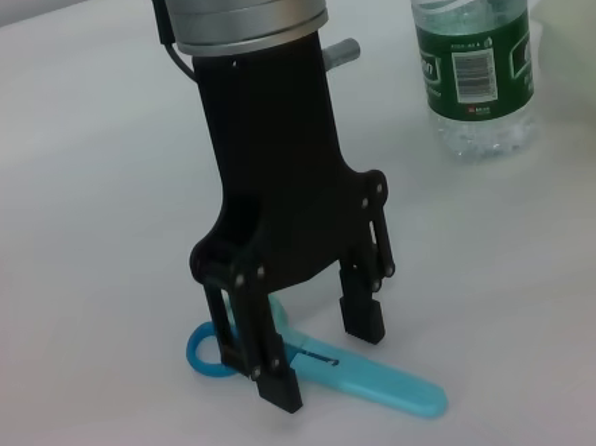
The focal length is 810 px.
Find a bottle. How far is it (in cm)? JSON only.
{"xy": [471, 14], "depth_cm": 41.0}
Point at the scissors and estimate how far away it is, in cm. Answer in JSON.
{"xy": [329, 365], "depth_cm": 35.2}
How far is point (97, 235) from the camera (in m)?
0.482
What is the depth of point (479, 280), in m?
0.385
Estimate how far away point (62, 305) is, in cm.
43.6
